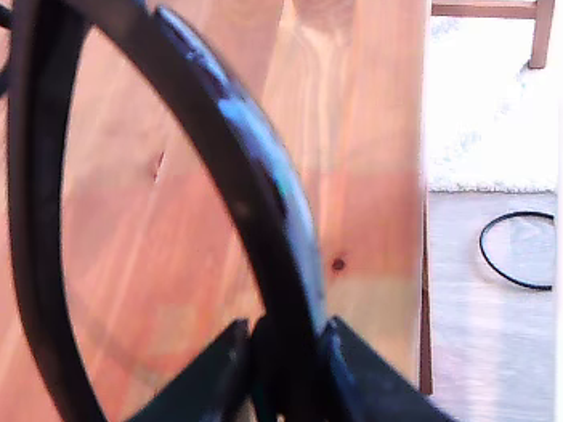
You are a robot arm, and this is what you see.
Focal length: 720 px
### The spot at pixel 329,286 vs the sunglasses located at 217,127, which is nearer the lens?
The sunglasses located at 217,127.

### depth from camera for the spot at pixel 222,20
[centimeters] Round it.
44 centimetres.

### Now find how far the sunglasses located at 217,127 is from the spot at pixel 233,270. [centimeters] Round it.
24 centimetres.

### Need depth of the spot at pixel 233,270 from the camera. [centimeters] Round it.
33 centimetres.

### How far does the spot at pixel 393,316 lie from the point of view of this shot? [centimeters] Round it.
30 centimetres.

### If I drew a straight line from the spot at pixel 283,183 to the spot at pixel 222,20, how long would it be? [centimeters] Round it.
36 centimetres.

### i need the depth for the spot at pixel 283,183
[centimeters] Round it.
10 centimetres.

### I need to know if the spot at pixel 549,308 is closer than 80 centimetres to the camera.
No.

